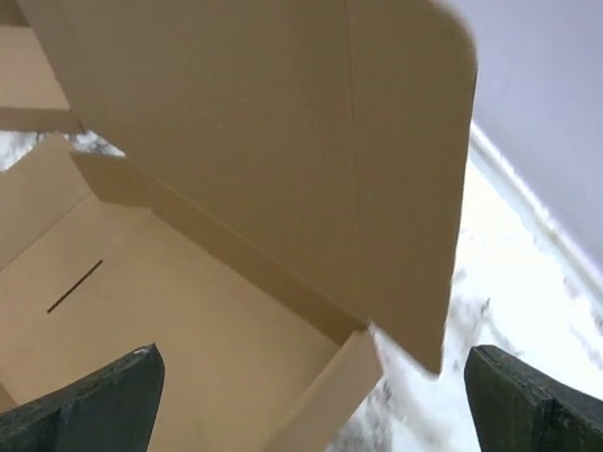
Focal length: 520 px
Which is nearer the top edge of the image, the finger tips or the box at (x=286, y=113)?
the box at (x=286, y=113)
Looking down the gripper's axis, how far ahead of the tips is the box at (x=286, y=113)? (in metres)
roughly 0.096 m
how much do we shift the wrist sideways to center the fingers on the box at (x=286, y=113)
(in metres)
left 0.011 m
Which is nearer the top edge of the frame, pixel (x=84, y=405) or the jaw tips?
the jaw tips
